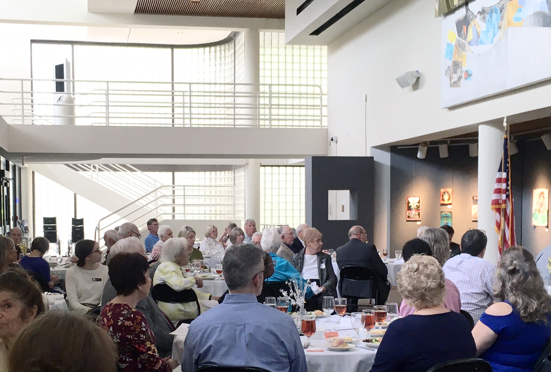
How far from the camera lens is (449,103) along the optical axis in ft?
34.9

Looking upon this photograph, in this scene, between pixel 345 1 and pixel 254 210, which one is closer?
pixel 345 1

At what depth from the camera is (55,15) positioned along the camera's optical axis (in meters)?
16.7

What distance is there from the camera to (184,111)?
16751 millimetres

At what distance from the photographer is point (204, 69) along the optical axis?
71.5 ft

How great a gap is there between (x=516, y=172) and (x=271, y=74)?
28.8ft

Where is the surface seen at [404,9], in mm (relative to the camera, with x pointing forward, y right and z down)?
(12281, 2224, -3041)

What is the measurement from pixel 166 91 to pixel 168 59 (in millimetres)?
7013

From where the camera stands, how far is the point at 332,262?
923 cm

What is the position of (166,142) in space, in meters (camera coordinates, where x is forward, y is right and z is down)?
(15.17, -2.42, -0.97)

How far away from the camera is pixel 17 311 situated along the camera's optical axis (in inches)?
106

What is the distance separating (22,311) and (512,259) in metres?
2.66

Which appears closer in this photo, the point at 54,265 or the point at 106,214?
the point at 54,265

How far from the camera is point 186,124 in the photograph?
64.5ft

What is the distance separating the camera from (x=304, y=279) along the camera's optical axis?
7504 millimetres

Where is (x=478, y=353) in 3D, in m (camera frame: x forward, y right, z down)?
(3.92, 1.15, 0.96)

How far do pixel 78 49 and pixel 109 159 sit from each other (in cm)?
462

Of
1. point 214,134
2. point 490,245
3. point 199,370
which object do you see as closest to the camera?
point 199,370

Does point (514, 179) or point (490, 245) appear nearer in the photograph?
point (490, 245)

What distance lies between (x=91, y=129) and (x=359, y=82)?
5.80 meters

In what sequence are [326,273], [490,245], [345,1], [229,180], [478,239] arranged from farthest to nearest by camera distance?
[229,180], [345,1], [490,245], [326,273], [478,239]

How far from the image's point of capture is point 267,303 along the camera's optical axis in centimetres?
449

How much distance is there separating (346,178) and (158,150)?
4.30 m
